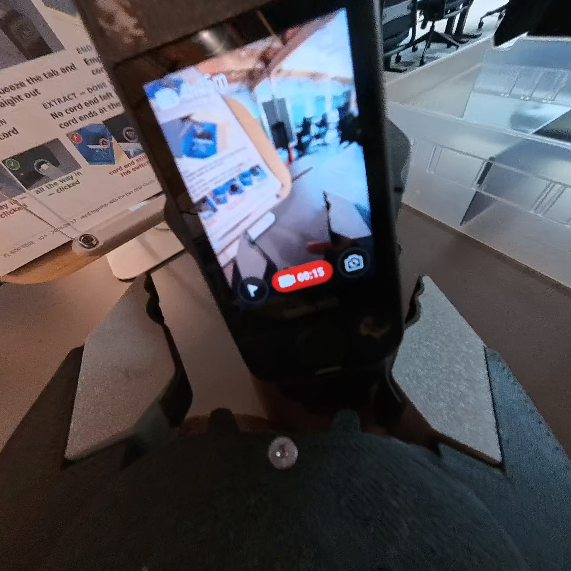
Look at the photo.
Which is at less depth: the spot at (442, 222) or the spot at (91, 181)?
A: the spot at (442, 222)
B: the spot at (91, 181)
B: the spot at (91, 181)
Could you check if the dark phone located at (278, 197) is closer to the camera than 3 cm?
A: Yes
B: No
B: No
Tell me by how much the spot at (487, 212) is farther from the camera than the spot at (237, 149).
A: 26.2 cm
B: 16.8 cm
B: 16.8 cm
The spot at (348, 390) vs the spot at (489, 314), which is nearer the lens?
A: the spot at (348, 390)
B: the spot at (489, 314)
A: the spot at (348, 390)
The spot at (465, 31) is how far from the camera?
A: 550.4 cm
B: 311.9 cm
B: 311.9 cm
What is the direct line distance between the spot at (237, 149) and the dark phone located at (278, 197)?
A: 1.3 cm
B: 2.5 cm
A: 1.3 cm
